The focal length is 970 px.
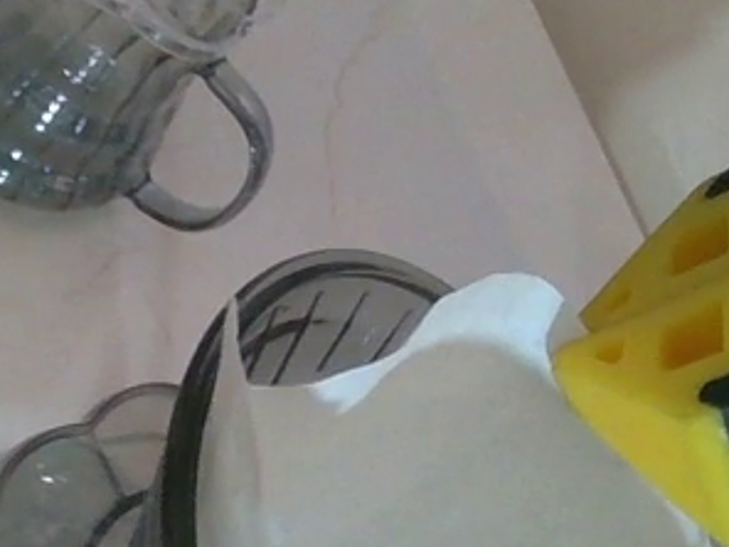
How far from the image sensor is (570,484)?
168 mm

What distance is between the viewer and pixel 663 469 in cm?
15.1

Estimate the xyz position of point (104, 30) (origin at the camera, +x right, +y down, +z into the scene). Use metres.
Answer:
(-0.074, -0.069, 0.271)

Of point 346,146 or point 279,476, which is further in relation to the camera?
point 346,146

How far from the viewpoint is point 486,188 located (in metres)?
0.576

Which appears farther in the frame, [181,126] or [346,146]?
[346,146]

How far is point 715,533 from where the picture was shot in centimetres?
15.0

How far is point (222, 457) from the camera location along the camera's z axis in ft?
0.421

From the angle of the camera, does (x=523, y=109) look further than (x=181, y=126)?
Yes

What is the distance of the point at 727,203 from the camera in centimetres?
16.3

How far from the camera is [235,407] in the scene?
0.129 metres

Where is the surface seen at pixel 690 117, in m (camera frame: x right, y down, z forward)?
(0.231, -0.111, 0.731)

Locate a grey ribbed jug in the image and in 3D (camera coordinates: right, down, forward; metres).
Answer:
(52,57), at (-0.092, -0.064, 0.280)

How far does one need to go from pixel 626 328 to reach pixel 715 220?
23 mm

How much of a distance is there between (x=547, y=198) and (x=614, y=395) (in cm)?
48.8

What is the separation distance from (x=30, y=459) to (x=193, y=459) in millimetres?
74

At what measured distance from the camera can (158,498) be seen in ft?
0.431

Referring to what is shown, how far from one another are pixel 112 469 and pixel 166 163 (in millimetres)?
208
